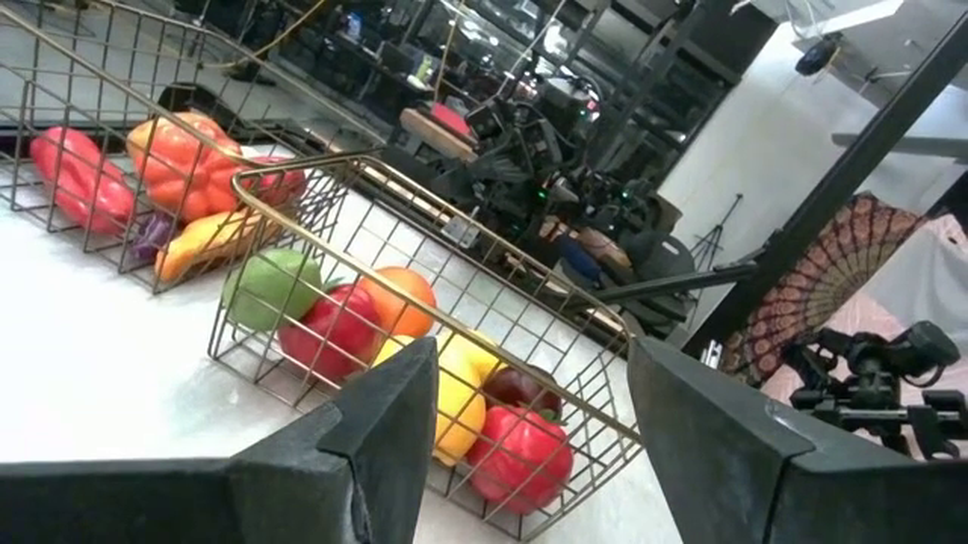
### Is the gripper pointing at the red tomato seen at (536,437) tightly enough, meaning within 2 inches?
Nope.

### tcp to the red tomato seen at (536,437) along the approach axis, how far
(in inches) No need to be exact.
6 inches.

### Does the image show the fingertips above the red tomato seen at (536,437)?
Yep.

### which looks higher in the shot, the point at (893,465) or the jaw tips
The jaw tips.

